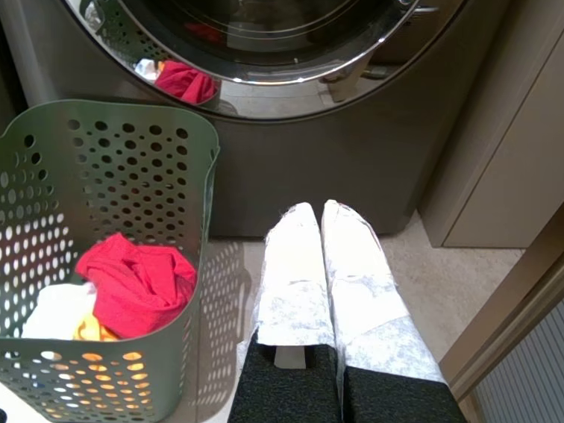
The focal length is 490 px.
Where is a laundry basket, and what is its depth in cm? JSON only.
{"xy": [103, 165], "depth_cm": 75.3}
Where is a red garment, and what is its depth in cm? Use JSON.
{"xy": [183, 80], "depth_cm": 66.6}
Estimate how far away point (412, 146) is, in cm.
81.0
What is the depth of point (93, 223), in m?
0.830
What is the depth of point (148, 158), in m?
0.745
